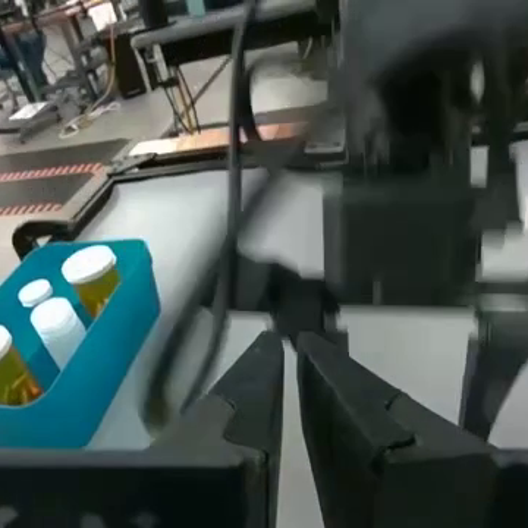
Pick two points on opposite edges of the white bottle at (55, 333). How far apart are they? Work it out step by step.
Real size: about 3.1 cm
Endpoints: (43, 341), (78, 319)
Size in pixels = sqrt((78 - 43)^2 + (341 - 319)^2) = 41 px
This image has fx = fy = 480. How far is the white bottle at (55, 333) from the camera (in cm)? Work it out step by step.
Distance = focal length * real size / size in pixels = 480 * 3.1 / 41 = 36.3 cm
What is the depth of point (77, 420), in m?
0.32
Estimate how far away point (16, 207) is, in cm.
291.6
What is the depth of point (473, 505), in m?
0.04
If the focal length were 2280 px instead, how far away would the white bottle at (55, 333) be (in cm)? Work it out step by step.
Distance = focal length * real size / size in pixels = 2280 * 3.1 / 41 = 172.4 cm
